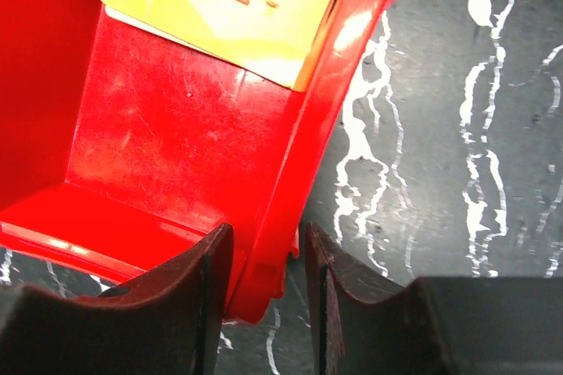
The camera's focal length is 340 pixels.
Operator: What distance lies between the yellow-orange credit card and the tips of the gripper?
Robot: 3.4 inches
